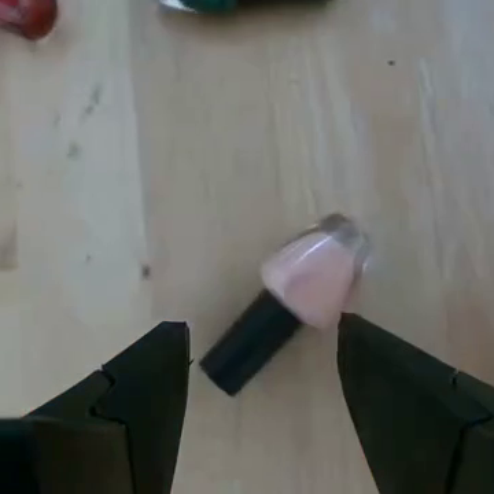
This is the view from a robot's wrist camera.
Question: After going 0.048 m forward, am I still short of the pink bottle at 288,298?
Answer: no

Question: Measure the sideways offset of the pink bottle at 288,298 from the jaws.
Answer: 0.009 m right

